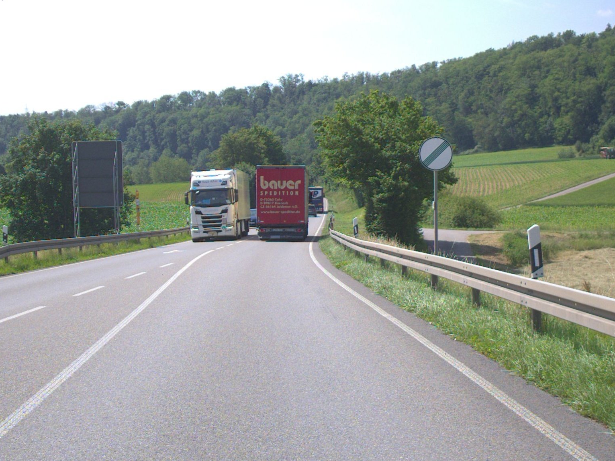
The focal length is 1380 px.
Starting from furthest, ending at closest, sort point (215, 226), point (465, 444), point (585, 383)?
point (215, 226) → point (585, 383) → point (465, 444)

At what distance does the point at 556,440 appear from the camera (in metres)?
9.08

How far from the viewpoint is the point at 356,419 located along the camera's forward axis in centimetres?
1001

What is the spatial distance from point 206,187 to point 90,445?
68059 mm

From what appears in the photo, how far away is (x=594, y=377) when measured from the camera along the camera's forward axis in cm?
1092

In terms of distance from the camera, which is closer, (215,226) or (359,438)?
(359,438)

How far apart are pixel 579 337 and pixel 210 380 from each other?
3.79 metres

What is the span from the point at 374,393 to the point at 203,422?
2.02 meters

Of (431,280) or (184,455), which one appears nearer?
(184,455)

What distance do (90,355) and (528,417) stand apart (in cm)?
564

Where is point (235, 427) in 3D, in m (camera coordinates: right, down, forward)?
(-0.50, 1.36, 9.55)

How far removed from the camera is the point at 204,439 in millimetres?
9057

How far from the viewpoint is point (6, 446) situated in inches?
347

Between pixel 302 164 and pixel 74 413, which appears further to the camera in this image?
pixel 302 164

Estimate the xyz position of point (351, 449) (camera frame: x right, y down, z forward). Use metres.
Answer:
(0.28, 1.37, 8.69)

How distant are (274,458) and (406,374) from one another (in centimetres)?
439

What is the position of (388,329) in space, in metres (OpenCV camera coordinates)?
(1.01, 1.23, 17.28)

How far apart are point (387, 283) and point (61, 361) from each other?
1335cm

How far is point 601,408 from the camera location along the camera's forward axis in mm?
9987

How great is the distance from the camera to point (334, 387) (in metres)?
11.6

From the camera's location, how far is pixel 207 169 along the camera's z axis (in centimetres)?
7945

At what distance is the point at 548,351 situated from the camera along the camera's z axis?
12.9 metres

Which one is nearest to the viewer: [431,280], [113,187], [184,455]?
[184,455]
